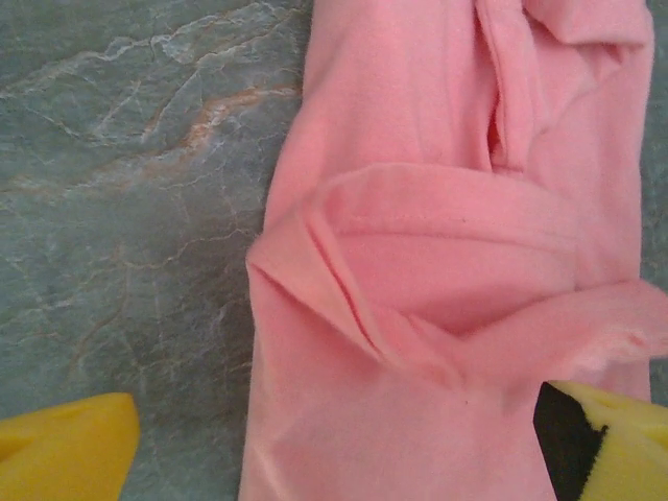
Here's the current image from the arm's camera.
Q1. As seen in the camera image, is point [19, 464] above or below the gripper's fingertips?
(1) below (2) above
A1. 1

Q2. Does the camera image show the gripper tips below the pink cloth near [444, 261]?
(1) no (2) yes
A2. 2

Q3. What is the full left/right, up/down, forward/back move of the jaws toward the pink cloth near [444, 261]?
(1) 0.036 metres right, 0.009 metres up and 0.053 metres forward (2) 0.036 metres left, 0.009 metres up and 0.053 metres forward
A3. 1

